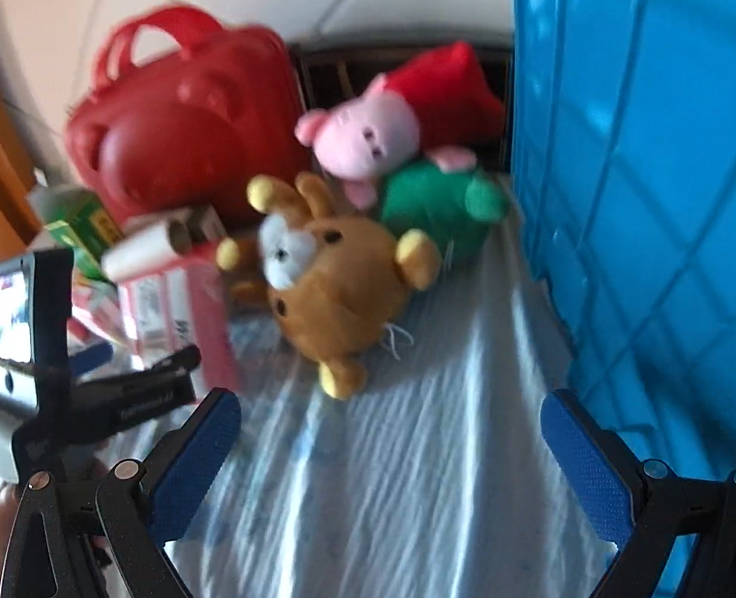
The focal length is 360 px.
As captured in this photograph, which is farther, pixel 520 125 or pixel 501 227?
pixel 501 227

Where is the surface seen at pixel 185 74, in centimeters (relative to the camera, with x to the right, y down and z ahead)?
(-18.5, -21.8, 27.7)

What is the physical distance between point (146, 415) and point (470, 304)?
0.272 m

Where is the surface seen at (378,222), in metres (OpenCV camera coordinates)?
(0.008, -0.064, 0.302)

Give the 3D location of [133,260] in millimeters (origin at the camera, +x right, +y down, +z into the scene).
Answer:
(-243, -36, 320)

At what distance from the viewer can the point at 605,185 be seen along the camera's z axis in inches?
5.02

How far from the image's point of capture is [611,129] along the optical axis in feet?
0.359

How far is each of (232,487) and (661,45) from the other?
364 mm

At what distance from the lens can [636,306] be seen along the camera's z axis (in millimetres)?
118

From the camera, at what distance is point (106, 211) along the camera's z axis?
1.057 feet

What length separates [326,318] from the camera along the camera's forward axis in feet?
0.849

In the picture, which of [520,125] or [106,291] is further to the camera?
[106,291]

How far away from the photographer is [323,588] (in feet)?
0.658

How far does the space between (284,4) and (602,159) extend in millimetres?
523

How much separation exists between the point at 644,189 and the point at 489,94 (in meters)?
0.241

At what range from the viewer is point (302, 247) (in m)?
0.263

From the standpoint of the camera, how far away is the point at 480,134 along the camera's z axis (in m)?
0.310

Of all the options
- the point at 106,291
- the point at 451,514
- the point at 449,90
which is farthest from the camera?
the point at 106,291

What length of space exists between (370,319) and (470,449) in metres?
0.123

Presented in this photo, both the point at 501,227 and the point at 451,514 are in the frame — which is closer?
the point at 451,514

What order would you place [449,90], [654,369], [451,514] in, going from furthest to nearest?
[449,90] > [451,514] > [654,369]

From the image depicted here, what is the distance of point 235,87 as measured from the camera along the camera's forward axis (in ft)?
0.959

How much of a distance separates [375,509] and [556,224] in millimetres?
229
